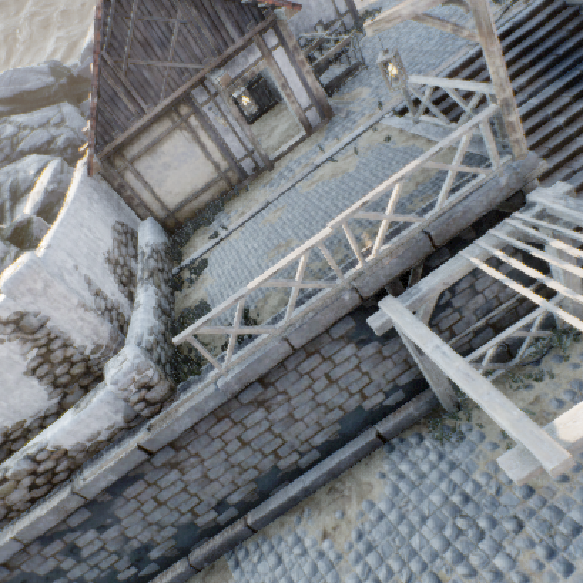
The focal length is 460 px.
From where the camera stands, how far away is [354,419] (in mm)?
9056

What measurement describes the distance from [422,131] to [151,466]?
28.0ft

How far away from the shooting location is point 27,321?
7.18 metres

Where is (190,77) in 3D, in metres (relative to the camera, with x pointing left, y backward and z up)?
(2.43, -10.42, 5.07)

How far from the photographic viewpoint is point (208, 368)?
8000mm

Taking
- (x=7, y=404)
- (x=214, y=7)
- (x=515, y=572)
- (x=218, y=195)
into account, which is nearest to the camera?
(x=515, y=572)

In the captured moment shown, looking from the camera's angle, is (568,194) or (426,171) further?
(426,171)

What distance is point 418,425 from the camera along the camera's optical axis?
30.3 ft

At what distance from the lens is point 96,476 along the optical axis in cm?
767

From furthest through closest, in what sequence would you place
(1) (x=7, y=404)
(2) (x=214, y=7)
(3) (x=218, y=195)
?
(3) (x=218, y=195) > (2) (x=214, y=7) > (1) (x=7, y=404)

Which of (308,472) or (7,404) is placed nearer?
(7,404)

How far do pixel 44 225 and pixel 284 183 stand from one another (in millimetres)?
7979

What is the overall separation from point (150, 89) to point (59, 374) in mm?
6769

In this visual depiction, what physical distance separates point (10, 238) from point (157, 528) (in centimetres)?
917

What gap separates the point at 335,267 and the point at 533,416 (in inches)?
170

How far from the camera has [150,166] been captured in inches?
446

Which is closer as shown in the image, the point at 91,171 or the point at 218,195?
the point at 91,171

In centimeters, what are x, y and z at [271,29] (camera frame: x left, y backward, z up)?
(53, -1089, 637)

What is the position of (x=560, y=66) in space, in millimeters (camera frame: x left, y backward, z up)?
(-5741, -10588, 4902)

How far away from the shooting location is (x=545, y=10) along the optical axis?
1099 centimetres

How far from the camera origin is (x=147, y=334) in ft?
27.1

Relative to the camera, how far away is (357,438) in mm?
9213

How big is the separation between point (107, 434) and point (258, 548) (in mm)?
3800
